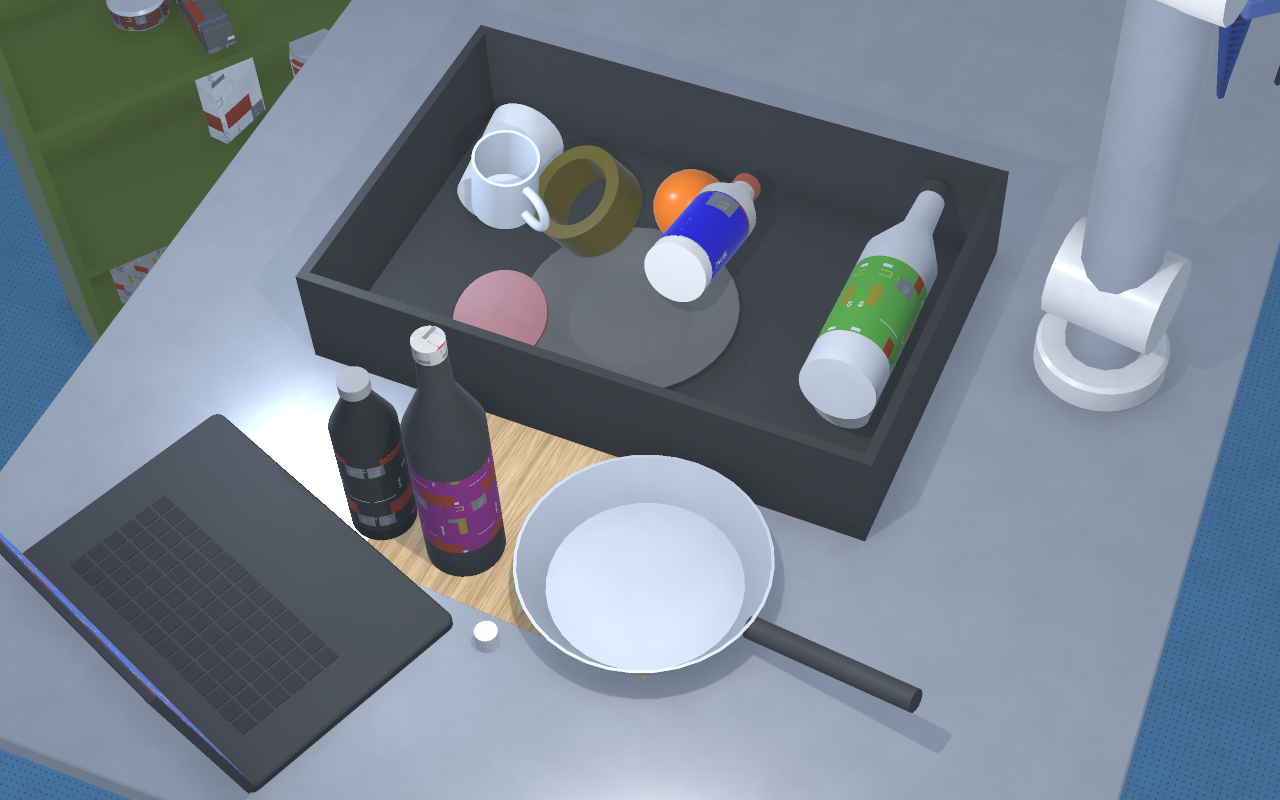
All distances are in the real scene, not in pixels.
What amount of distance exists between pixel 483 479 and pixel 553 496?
0.381 ft

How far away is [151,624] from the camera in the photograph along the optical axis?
183.3 cm

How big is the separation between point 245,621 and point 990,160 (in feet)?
3.12

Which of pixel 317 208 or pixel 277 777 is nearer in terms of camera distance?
pixel 277 777

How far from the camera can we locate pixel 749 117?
82.24 inches

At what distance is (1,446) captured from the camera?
121.62 inches

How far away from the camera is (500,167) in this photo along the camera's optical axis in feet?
6.77

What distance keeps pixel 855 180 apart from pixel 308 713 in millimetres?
798

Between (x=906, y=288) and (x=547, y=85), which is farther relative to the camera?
(x=547, y=85)

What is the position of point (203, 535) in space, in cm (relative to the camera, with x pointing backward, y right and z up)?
(-189.3, -41.6, -12.9)

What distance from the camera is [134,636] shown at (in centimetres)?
182.7

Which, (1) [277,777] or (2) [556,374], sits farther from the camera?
(2) [556,374]

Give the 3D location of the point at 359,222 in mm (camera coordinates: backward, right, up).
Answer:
(-2023, -286, 181)

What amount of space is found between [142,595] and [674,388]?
554 millimetres

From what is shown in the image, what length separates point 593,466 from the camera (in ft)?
6.19

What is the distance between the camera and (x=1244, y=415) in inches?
119.50

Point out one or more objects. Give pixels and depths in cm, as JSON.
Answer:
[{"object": "bottle", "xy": [371, 458], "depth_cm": 179.7}]

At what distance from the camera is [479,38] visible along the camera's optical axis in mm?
2160
